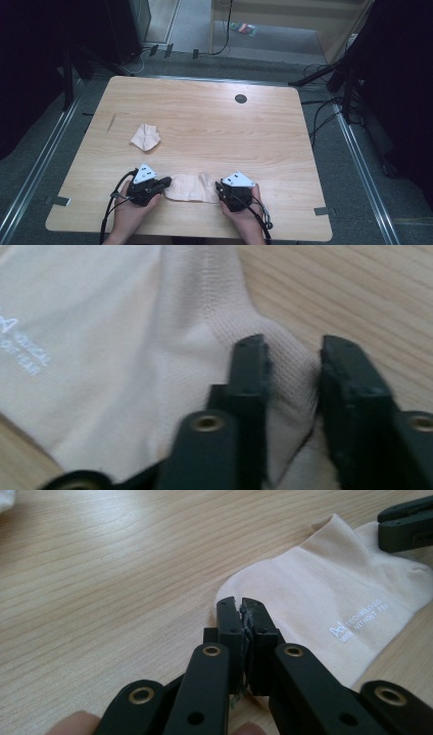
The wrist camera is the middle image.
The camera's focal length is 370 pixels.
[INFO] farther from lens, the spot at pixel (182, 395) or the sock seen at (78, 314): The sock seen at (78, 314)
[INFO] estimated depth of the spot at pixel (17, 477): 0.114 meters
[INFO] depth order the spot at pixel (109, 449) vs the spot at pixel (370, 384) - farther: The spot at pixel (109, 449)
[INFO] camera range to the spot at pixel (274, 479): 0.090 meters
